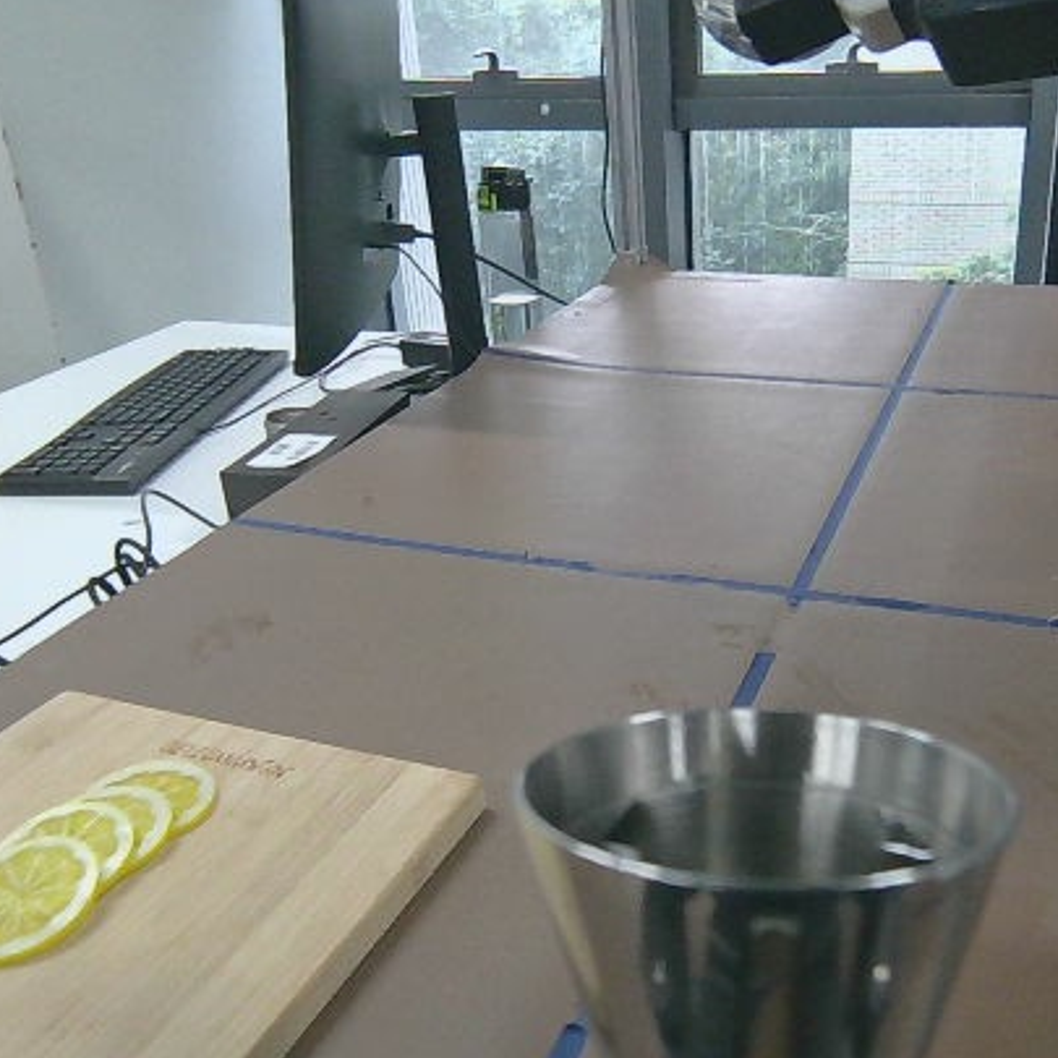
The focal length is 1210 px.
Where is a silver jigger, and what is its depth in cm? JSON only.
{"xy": [677, 813], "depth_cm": 14.1}
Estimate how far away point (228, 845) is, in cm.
49.7
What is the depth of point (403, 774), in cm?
53.8
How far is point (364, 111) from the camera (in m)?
1.133
